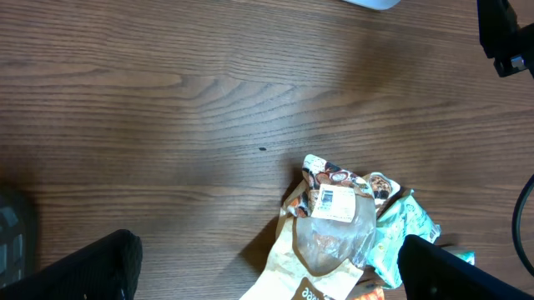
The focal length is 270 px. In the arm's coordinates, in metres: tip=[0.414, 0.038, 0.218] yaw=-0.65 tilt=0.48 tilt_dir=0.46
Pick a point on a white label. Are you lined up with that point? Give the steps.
White label: at (335, 207)
Spot straight below the gripper: (222, 173)
Error right in the picture ≈ 0.116 m
Error up in the picture ≈ -0.032 m
Picture right, in the arm's axes = (cos(yaw), sin(yaw)) = (cos(-0.65), sin(-0.65)) = (0.796, -0.605)
Picture up, in the arm's axes = (-sin(yaw), cos(yaw)) = (0.605, 0.796)
Move = error right · picture right + error up · picture up = 0.116 · (0.796, -0.605) + (-0.032) · (0.605, 0.796) = (0.073, -0.096) m
Target = tip + move = (0.414, 0.038) + (0.073, -0.096) = (0.487, -0.058) m
Length of the move = √(0.073² + (-0.096)²) = 0.121 m
Lined up (within 0.02 m)? 0.121 ≥ 0.02, so no
